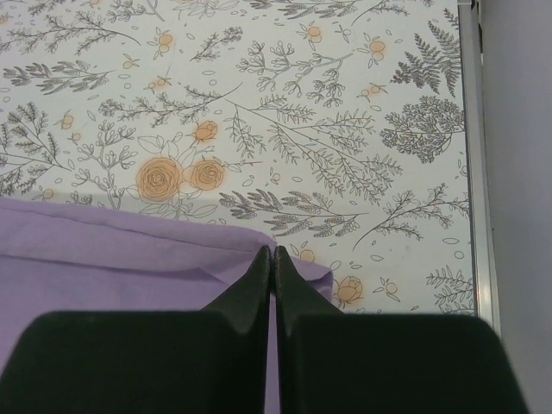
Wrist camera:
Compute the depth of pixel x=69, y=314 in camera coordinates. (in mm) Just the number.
34
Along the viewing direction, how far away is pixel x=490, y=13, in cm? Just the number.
29.5
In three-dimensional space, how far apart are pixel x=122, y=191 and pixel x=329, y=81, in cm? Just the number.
19.6
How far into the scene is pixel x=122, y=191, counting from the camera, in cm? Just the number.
27.8
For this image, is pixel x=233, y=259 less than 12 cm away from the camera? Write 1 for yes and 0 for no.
0
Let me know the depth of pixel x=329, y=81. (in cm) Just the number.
28.9
